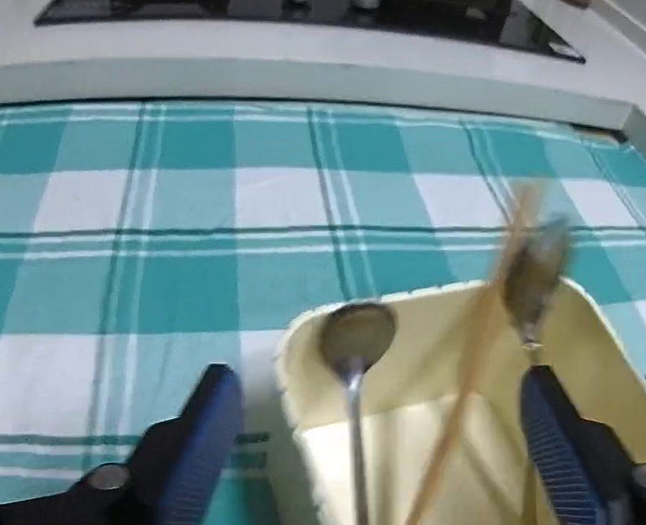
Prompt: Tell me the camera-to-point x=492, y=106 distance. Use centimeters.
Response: 57.5

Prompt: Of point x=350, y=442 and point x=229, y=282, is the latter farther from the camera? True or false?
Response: True

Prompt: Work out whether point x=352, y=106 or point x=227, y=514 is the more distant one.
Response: point x=352, y=106

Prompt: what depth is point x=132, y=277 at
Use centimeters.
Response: 36.4

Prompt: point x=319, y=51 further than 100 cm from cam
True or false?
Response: False

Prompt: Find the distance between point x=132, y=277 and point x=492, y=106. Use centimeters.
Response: 45.0

